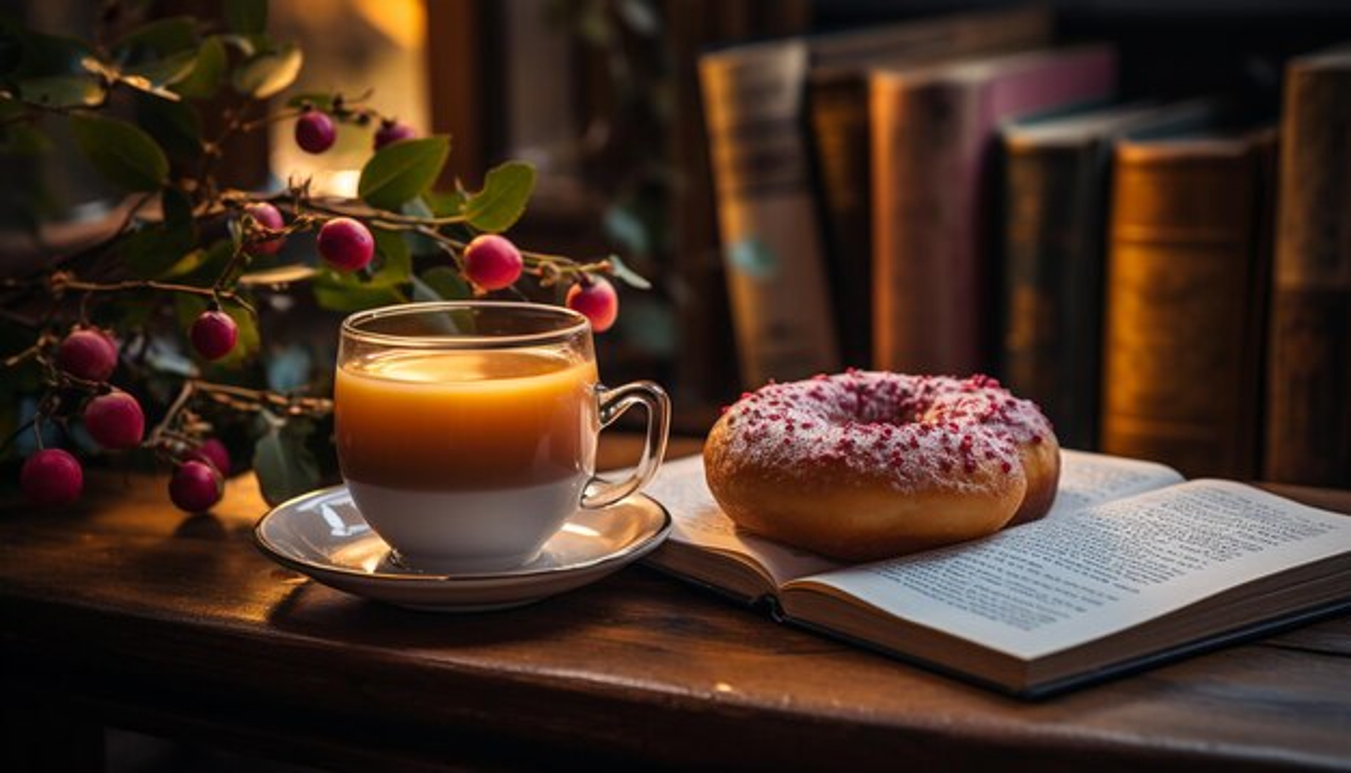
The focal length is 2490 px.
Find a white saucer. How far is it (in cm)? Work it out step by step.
Location: (378, 577)
Opposite edges: (257, 543), (650, 551)
Size in the image = sqrt((650 - 257)^2 + (551 - 543)^2) = 393 px
Actual size: about 13.9 cm
Depth = focal length * actual size / size in the image = 2490 * 13.9 / 393 = 88.1 cm
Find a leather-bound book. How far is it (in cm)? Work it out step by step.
Location: (1188, 299)
Opposite edges: (1183, 471), (1196, 134)
Size in the image = sqrt((1196 - 1183)^2 + (471 - 134)^2) = 337 px
Actual size: about 17.0 cm
Depth = focal length * actual size / size in the image = 2490 * 17.0 / 337 = 125.6 cm
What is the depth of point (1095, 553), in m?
0.855
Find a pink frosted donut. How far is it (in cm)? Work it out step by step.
Location: (881, 460)
Opposite edges: (704, 465), (1058, 460)
Size in the image = sqrt((1058 - 704)^2 + (465 - 460)^2) = 354 px
Actual size: about 12.3 cm
Depth = focal length * actual size / size in the image = 2490 * 12.3 / 354 = 86.5 cm
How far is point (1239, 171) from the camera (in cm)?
122.3
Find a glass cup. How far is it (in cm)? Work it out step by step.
Location: (478, 430)
Opposite edges: (335, 417), (663, 439)
Size in the image = sqrt((663 - 335)^2 + (439 - 417)^2) = 329 px
Actual size: about 11.2 cm
Depth = focal length * actual size / size in the image = 2490 * 11.2 / 329 = 84.8 cm
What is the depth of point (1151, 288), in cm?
126.1
